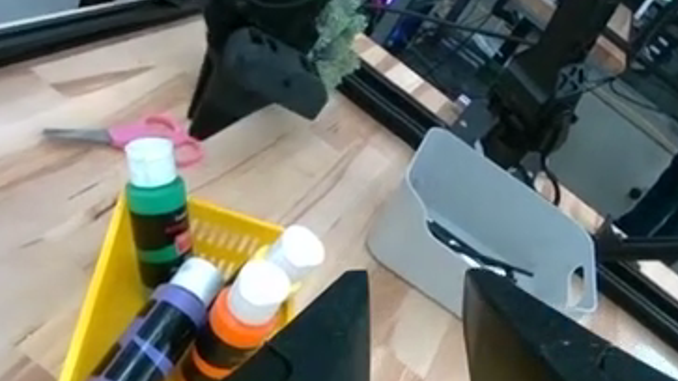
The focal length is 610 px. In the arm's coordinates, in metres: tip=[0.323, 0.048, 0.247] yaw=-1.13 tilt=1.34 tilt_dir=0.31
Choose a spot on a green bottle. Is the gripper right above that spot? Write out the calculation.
Green bottle: at (155, 191)
Where the gripper would land: below the picture
Offset right in the picture ≈ -0.058 m
Offset up in the picture ≈ 0.204 m
Picture right, in the arm's axes = (cos(yaw), sin(yaw)) = (cos(-1.13), sin(-1.13)) = (0.427, -0.904)
Picture up, in the arm's axes = (-sin(yaw), cos(yaw)) = (0.904, 0.427)
Move = offset right × picture right + offset up × picture up = -0.058 × (0.427, -0.904) + 0.204 × (0.904, 0.427) = (0.160, 0.140) m
Goal = tip + move = (0.323, 0.048) + (0.160, 0.140) = (0.483, 0.188) m
Distance to move = √(0.160² + 0.140²) = 0.213 m
Lined up (within 0.02 m)? 0.213 ≥ 0.02, so no
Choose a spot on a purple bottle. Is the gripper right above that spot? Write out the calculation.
Purple bottle: at (152, 346)
Where the gripper would land: below the picture
Offset right in the picture ≈ -0.026 m
Offset up in the picture ≈ 0.134 m
Picture right, in the arm's axes = (cos(yaw), sin(yaw)) = (cos(-1.13), sin(-1.13)) = (0.427, -0.904)
Picture up, in the arm's axes = (-sin(yaw), cos(yaw)) = (0.904, 0.427)
Move = offset right × picture right + offset up × picture up = -0.026 × (0.427, -0.904) + 0.134 × (0.904, 0.427) = (0.110, 0.081) m
Goal = tip + move = (0.323, 0.048) + (0.110, 0.081) = (0.433, 0.129) m
Distance to move = √(0.110² + 0.081²) = 0.137 m
Lined up (within 0.02 m)? 0.137 ≥ 0.02, so no
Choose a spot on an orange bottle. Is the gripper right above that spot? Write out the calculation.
Orange bottle: at (243, 312)
Where the gripper would land: below the picture
Offset right in the picture ≈ 0.007 m
Offset up in the picture ≈ 0.137 m
Picture right, in the arm's axes = (cos(yaw), sin(yaw)) = (cos(-1.13), sin(-1.13)) = (0.427, -0.904)
Picture up, in the arm's axes = (-sin(yaw), cos(yaw)) = (0.904, 0.427)
Move = offset right × picture right + offset up × picture up = 0.007 × (0.427, -0.904) + 0.137 × (0.904, 0.427) = (0.127, 0.052) m
Goal = tip + move = (0.323, 0.048) + (0.127, 0.052) = (0.450, 0.100) m
Distance to move = √(0.127² + 0.052²) = 0.137 m
Lined up (within 0.02 m)? 0.137 ≥ 0.02, so no
